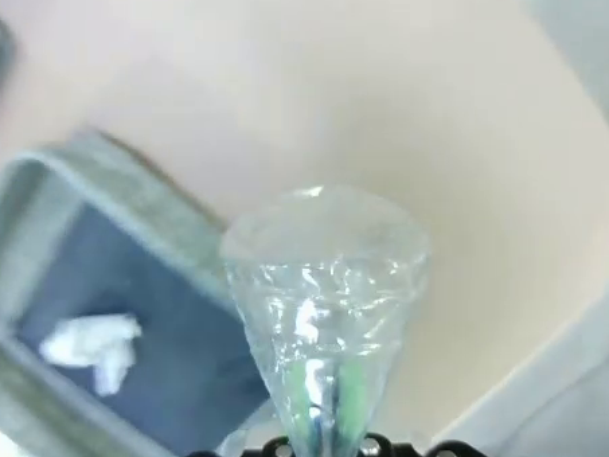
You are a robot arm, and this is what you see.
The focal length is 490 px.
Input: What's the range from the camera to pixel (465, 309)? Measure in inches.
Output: about 14.7 inches
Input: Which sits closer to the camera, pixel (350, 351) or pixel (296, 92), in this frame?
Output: pixel (350, 351)
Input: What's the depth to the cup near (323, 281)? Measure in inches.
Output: about 4.5 inches
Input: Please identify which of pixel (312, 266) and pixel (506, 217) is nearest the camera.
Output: pixel (312, 266)
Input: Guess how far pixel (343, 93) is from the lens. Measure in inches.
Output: about 12.9 inches
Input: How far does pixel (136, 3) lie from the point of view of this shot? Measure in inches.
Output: about 12.1 inches
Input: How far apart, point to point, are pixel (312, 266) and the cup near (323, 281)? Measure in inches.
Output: about 0.2 inches
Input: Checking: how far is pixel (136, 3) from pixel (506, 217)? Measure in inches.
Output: about 12.2 inches
